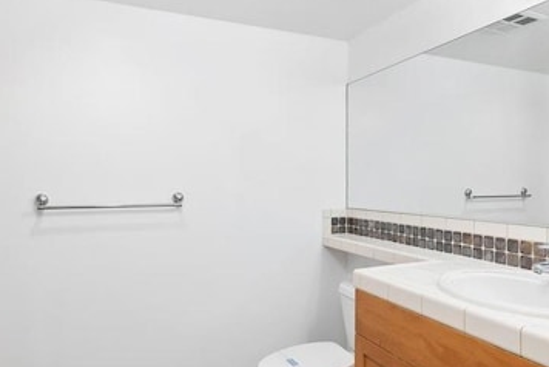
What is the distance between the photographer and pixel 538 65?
157cm

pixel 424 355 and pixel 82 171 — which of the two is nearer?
pixel 424 355

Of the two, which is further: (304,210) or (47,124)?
(304,210)

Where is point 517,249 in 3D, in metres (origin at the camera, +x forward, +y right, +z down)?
(1.49, 0.86, 0.23)

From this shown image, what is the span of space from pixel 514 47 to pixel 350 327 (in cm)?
134

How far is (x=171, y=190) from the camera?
213cm

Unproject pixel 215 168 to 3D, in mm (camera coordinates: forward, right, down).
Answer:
(2208, -285, -65)

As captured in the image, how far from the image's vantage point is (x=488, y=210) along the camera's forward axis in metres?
1.70

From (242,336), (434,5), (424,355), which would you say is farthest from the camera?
(242,336)

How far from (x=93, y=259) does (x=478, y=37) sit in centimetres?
186

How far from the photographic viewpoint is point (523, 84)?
1.65 m

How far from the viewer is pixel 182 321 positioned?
2.13 metres

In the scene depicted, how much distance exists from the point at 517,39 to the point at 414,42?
501 mm

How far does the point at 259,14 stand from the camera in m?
2.18

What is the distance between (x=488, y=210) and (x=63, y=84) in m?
1.84

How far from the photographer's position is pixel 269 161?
2.32 m

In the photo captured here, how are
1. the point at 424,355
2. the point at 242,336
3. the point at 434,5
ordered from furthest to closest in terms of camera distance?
the point at 242,336 → the point at 434,5 → the point at 424,355

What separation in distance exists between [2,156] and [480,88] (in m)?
2.00

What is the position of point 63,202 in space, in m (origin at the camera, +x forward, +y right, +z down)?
(1.95, -0.89, 0.09)

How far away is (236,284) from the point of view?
7.32ft

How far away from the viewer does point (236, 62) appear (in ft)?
7.45

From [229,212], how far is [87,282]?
0.72 metres
